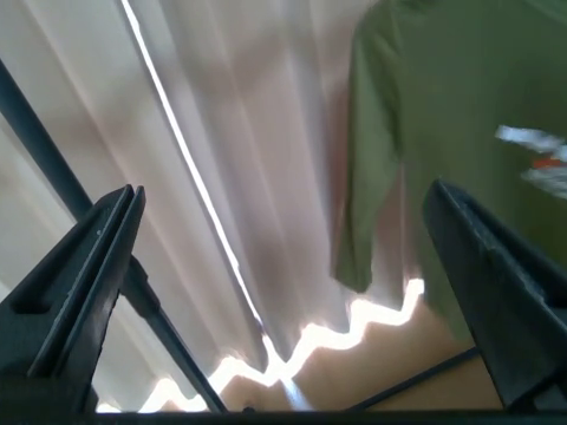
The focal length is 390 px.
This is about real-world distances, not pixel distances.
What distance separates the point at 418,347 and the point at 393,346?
0.211 ft

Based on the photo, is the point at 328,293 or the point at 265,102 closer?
the point at 265,102

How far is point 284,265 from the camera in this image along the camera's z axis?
77.1cm

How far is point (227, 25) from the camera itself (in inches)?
18.52

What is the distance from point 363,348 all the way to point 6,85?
1.061 metres

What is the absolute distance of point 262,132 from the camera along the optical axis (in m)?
0.575

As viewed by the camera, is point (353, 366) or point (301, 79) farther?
point (353, 366)

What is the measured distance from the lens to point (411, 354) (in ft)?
3.508

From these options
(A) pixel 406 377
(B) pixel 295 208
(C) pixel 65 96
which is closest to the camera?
(C) pixel 65 96

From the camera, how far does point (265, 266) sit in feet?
2.468

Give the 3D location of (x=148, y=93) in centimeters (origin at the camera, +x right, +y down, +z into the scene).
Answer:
(-17.3, -15.2, 48.0)

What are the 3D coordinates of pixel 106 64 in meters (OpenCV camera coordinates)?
(-0.208, -0.175, 0.439)

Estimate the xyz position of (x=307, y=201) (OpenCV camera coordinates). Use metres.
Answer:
(0.041, -0.021, 0.690)

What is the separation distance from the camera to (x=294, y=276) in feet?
2.642

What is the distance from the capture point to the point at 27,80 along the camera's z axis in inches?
16.44

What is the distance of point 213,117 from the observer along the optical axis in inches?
21.03

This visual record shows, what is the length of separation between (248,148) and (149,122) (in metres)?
0.151

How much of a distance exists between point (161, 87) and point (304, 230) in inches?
14.56

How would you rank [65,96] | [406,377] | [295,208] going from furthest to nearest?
[406,377] > [295,208] > [65,96]

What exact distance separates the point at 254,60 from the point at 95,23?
19.6 cm

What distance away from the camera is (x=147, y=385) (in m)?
0.865

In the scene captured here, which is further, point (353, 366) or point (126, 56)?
point (353, 366)
